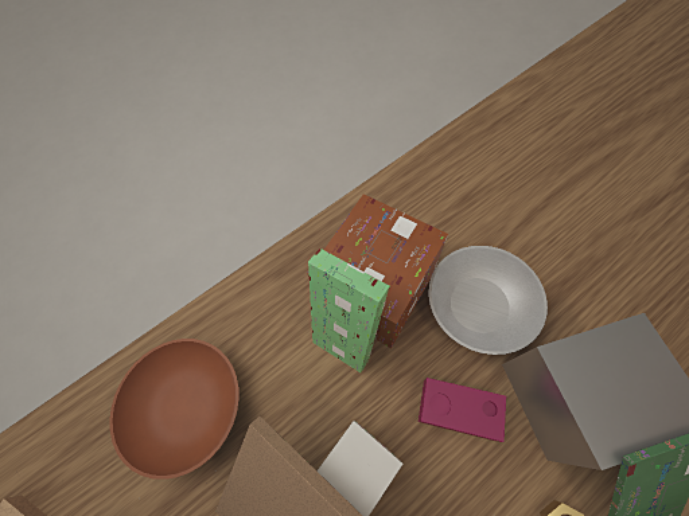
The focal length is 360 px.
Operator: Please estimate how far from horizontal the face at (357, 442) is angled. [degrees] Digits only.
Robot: 0
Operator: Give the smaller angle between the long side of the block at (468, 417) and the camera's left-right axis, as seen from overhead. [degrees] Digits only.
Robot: 13
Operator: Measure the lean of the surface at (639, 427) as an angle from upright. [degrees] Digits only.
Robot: 90
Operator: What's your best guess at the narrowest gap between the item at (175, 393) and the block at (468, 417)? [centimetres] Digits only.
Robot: 18.5
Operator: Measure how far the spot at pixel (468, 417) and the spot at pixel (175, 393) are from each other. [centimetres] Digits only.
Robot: 31.5
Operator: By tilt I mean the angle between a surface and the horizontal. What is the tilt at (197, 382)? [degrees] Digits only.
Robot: 0
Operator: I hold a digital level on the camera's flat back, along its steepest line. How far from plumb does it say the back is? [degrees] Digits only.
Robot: 65
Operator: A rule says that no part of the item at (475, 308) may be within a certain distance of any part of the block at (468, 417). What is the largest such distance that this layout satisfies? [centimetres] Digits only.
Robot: 3.6
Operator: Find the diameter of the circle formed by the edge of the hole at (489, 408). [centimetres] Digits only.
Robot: 1.4
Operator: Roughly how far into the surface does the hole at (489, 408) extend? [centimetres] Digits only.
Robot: 0.5
